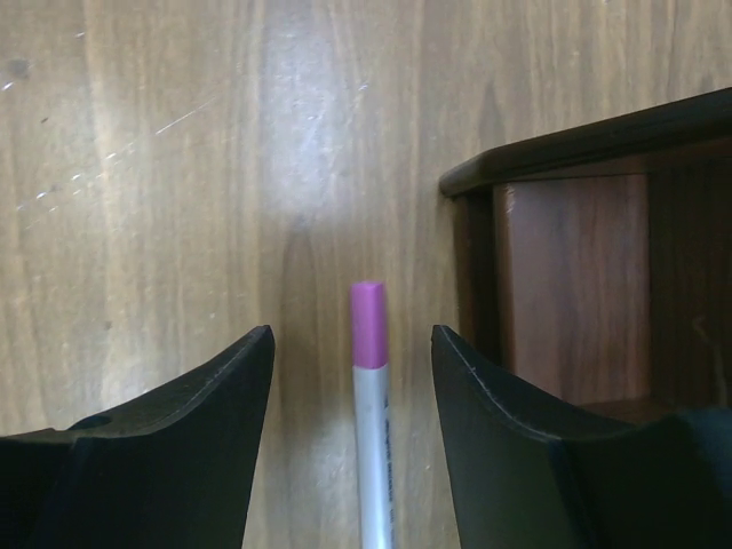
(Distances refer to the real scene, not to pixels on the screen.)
Question: How much is the distance from pixel x=54, y=297 to pixel x=334, y=407?
Answer: approx. 10.6 centimeters

Question: please estimate depth for pixel x=445, y=400
Answer: approx. 12.0 centimeters

Question: Say whether pixel x=563, y=315 sits closer to the lens than pixel x=217, y=412 does.
Answer: no

Question: Depth reading at pixel x=54, y=297?
Answer: approx. 15.3 centimeters

Question: depth of pixel x=271, y=345
Answer: approx. 14.6 centimeters

Question: How far away from the viewer does pixel x=321, y=32 sit?
Answer: approx. 16.0 centimeters

